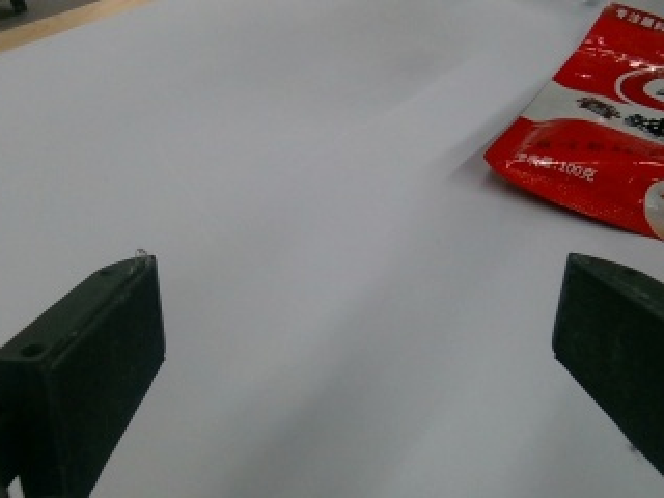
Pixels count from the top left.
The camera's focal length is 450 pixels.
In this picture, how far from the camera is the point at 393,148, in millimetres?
257mm

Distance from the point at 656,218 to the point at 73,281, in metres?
0.267m

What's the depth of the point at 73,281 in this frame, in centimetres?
19.3cm

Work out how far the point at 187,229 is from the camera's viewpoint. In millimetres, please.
214mm

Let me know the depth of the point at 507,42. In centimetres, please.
34.0cm

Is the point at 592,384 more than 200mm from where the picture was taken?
no

